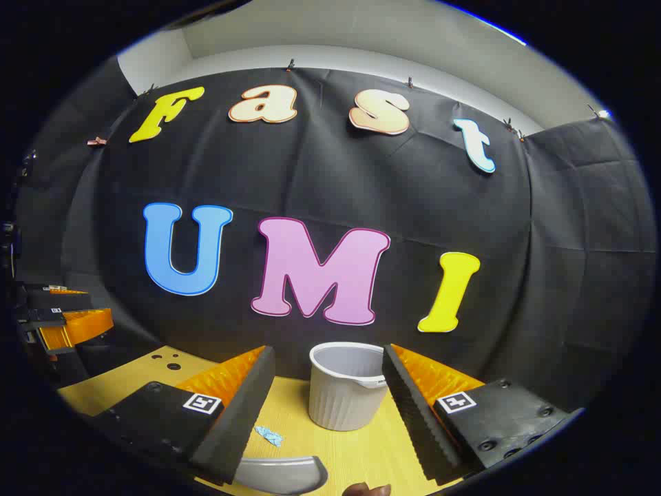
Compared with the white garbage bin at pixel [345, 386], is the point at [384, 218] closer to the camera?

No

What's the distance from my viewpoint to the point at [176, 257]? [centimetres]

60.7cm, roughly.

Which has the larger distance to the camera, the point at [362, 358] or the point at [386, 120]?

The point at [386, 120] is the more distant one.

